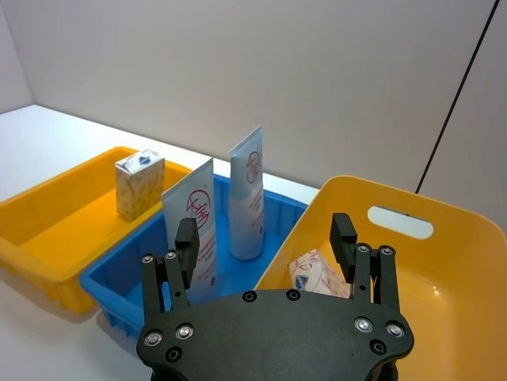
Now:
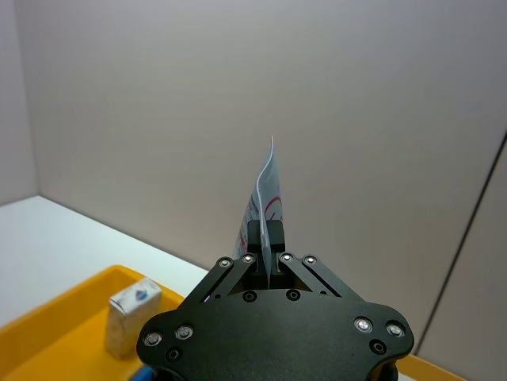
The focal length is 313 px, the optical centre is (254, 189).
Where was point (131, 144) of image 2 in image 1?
[117, 29]
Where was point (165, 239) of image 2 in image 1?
[165, 131]
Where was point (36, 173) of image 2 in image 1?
[27, 80]
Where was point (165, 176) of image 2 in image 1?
[156, 61]
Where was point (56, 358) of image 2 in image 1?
[76, 224]
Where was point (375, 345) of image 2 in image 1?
on the gripper
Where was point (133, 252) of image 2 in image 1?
[136, 146]
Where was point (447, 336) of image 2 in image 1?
[437, 185]
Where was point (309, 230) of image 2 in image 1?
[305, 97]
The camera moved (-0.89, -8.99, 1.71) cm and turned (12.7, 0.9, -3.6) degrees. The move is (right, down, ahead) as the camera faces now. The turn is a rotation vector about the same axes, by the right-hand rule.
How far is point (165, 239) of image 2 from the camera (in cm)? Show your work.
Match in image 1: (165, 131)
Lens distortion: small
Corrected for the turn = (165, 131) rotated by (-12.7, -0.9, 3.6) degrees = (163, 195)
Disparity in y = 195 - 239 = -44 px
Pixels from centre = 195 - 189 = 6 px
Depth = (focal length × move down - pixels from centre × move ahead) / disparity = (313 × (-8.99) - 6 × 1.71) / (-44) = (-2813.87 - 10.26) / (-44) = -2824.13 / (-44) = 64.2 cm
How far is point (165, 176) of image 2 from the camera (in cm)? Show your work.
Match in image 1: (156, 61)
Lens distortion: small
Corrected for the turn = (156, 61) rotated by (-12.7, -0.9, 3.6) degrees = (163, 130)
Disparity in y = 130 - 176 = -46 px
Pixels from centre = 130 - 189 = -59 px
Depth = (focal length × move down - pixels from centre × move ahead) / disparity = (313 × (-8.99) - (-59) × 1.71) / (-46) = (-2813.87 - (-100.89)) / (-46) = -2712.98 / (-46) = 59.0 cm
